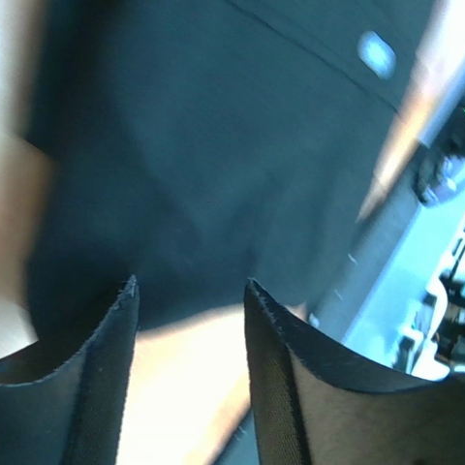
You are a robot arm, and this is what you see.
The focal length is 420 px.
forward TCP travel left to the white button @ column 377, row 50 (cm) = 15.5
lateral correction for the white button @ column 377, row 50 (cm; positive means right) = 10.6
